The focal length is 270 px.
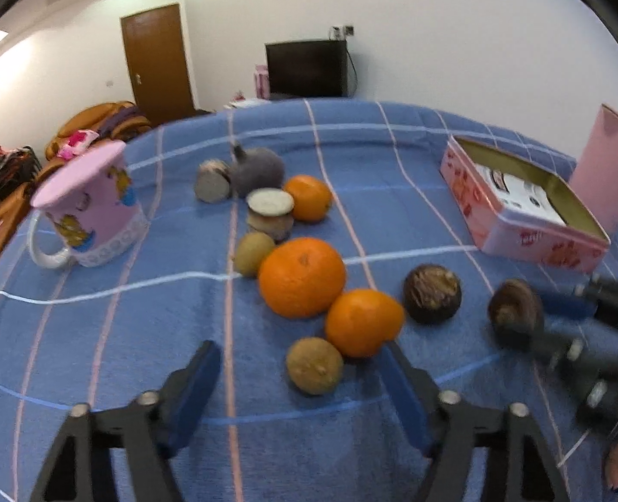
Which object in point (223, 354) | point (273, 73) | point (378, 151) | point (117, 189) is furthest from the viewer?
point (273, 73)

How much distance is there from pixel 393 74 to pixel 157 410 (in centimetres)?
159.1

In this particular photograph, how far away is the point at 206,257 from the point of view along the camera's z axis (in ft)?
0.590

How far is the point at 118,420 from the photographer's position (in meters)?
0.051

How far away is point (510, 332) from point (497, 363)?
1.21 inches

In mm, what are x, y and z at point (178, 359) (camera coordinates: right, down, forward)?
(-70, 57, 121)

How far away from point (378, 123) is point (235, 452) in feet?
1.076

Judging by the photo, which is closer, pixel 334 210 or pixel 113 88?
pixel 334 210

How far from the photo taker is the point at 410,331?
13.8cm

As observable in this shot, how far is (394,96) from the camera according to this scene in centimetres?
123.9

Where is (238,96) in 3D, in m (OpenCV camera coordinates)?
(-0.602, -1.393, 1.999)

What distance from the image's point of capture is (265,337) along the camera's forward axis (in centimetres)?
13.5

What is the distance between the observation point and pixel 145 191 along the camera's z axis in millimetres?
253

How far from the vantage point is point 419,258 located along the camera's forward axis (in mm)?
180

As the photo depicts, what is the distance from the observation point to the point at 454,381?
11.3cm

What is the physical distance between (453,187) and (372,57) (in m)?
1.426

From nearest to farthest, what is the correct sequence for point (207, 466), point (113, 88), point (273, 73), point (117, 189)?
point (207, 466), point (117, 189), point (273, 73), point (113, 88)

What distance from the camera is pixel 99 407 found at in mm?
92

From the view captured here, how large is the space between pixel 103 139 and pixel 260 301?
3286 mm

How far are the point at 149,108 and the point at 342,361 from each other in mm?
4319

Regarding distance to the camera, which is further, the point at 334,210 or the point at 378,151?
the point at 378,151

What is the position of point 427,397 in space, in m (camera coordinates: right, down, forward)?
(0.039, 0.046, 0.070)

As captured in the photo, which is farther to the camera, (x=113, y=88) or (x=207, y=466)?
(x=113, y=88)
